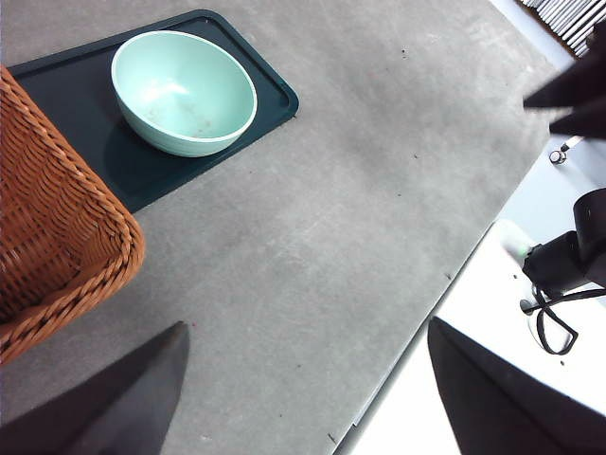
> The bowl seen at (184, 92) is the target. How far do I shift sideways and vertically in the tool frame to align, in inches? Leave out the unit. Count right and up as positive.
(-4.9, 1.9)
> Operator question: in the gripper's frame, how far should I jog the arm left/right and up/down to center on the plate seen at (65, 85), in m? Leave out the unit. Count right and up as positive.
(-0.218, 0.055)
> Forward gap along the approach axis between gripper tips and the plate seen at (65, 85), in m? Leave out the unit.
0.299
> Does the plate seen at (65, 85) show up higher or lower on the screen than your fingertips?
higher
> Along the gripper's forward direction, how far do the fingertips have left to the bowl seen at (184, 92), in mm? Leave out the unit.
339
